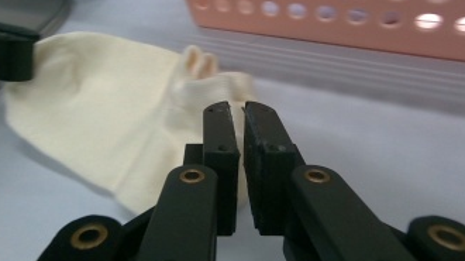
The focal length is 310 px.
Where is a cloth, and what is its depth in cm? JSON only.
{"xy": [106, 110], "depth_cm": 16.9}
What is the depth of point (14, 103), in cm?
16.5
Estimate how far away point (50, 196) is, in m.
0.157
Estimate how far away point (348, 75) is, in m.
0.157
